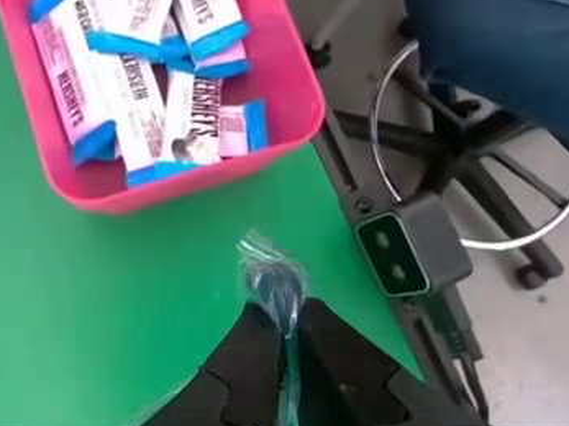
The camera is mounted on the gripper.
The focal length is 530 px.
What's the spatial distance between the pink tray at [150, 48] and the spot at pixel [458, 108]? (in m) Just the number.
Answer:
0.992
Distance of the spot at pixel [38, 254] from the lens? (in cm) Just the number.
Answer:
26.5
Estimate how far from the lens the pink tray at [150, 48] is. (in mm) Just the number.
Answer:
275
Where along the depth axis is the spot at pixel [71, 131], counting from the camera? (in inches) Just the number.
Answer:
10.6
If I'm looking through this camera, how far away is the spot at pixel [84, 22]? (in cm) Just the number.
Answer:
28.2
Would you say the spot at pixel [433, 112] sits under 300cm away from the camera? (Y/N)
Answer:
Y.
